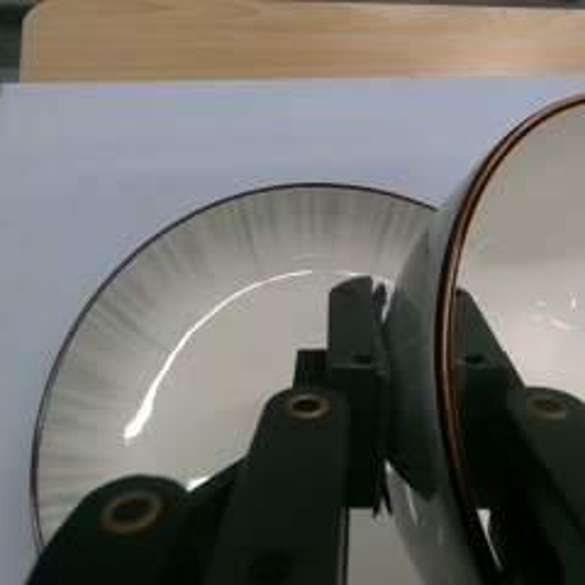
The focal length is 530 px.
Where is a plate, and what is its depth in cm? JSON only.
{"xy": [198, 318], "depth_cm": 19.3}
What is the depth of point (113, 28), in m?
0.300
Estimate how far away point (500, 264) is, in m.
0.131
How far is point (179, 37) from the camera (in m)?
0.306
